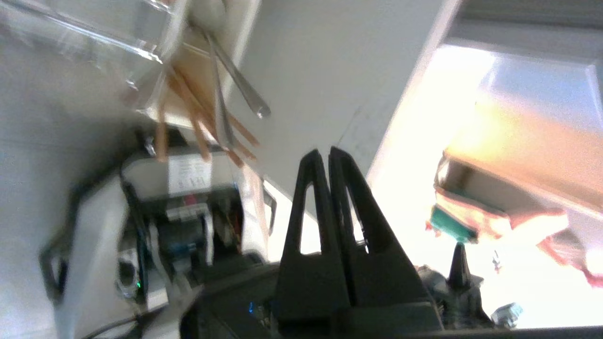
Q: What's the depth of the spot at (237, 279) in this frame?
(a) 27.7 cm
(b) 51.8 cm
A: b
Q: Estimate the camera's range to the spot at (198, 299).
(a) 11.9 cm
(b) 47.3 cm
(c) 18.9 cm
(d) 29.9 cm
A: b
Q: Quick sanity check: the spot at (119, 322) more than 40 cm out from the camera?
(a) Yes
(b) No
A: a
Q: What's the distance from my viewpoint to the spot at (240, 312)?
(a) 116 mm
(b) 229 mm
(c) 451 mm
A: c
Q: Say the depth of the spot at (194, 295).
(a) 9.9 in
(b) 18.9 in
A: b
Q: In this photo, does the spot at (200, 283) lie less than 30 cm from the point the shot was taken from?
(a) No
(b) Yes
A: a
